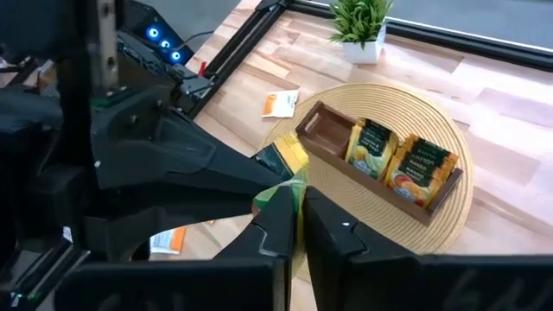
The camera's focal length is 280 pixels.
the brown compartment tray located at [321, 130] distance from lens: 522 mm.
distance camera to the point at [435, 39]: 507 mm.
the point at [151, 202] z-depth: 132 mm.
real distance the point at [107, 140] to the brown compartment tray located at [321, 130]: 442 mm.
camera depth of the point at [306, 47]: 651 mm.
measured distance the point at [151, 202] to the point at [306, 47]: 597 mm.
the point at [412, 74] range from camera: 510 mm.
